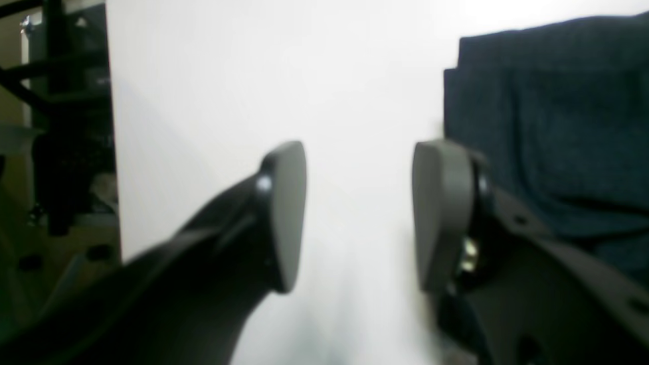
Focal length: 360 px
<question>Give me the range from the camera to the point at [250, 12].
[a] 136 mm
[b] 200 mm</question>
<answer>b</answer>
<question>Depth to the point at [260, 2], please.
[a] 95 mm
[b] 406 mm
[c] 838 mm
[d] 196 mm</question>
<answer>d</answer>
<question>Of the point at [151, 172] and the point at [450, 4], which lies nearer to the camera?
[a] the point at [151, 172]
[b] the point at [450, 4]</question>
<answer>b</answer>
